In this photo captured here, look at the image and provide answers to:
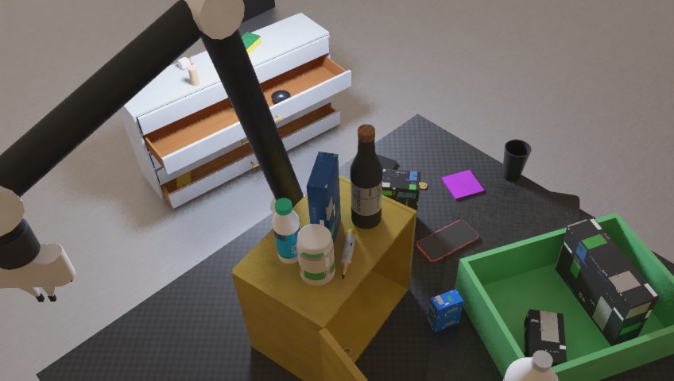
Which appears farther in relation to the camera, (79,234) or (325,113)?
(325,113)

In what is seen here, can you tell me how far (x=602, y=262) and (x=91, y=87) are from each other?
102.1 cm

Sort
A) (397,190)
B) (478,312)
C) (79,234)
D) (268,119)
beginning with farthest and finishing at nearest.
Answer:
(79,234), (397,190), (478,312), (268,119)

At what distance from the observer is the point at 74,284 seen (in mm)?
2195

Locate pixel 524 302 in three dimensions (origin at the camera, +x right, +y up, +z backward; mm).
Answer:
(426, -256, -1363)

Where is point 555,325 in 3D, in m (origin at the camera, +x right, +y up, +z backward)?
(0.457, -0.281, -1.250)

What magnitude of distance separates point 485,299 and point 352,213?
336 millimetres

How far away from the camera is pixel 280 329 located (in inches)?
45.30

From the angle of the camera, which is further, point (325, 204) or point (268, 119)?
point (268, 119)

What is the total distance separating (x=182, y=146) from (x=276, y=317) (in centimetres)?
132.1

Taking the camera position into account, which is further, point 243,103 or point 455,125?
point 455,125

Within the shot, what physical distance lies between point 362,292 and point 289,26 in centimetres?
149.4

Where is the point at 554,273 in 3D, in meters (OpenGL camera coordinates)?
(0.514, -0.196, -1.416)

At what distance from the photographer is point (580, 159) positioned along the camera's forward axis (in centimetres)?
255.5

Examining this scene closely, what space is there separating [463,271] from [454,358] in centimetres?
18.7

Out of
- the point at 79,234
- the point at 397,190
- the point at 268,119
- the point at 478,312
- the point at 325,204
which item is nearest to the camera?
the point at 325,204

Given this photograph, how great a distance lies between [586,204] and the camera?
2.38 meters

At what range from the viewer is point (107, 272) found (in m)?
2.23

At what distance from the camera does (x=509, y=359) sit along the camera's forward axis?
118.6cm

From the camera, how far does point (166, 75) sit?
2315mm

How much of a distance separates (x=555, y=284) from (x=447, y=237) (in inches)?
10.83

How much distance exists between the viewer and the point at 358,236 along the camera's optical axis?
3.832 feet

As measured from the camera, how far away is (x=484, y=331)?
127.8 centimetres
